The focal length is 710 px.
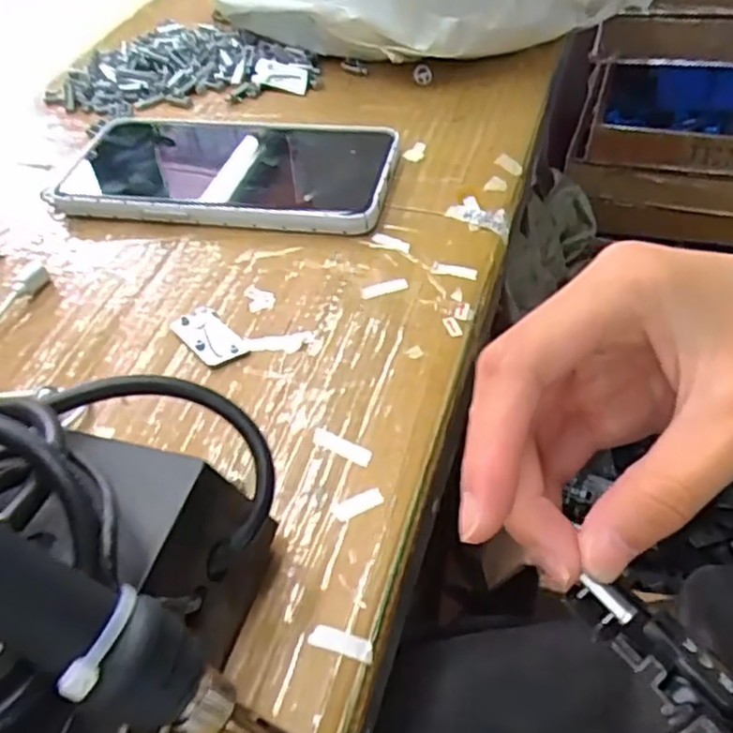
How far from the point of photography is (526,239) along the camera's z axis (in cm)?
77.1

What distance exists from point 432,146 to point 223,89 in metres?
0.148

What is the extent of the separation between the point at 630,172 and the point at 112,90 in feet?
2.135

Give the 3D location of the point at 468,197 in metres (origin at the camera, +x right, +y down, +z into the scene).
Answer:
(0.049, -0.081, 0.339)

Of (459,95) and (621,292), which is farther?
(459,95)

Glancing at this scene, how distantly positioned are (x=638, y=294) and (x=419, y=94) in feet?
0.917

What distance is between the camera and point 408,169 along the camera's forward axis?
36.2 centimetres

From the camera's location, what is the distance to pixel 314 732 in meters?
0.190

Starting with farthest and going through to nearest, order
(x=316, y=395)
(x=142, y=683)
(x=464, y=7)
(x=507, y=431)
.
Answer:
(x=464, y=7)
(x=316, y=395)
(x=507, y=431)
(x=142, y=683)

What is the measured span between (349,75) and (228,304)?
0.206 m

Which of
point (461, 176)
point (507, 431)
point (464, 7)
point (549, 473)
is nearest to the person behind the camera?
point (507, 431)

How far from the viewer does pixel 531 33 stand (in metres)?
0.418

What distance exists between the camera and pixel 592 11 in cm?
42.3

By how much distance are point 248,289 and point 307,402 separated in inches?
2.75

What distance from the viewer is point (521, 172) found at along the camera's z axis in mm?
358

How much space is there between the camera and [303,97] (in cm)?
42.5

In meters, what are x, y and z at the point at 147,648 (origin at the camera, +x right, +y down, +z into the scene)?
(-0.043, 0.055, 0.139)

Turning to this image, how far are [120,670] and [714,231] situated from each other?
3.009 ft

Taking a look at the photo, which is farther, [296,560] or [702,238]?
[702,238]

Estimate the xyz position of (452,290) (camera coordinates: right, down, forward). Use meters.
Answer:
(0.037, -0.033, 0.302)

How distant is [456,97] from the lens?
1.321 ft

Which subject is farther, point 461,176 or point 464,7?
point 464,7

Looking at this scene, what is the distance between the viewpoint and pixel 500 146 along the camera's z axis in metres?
0.370
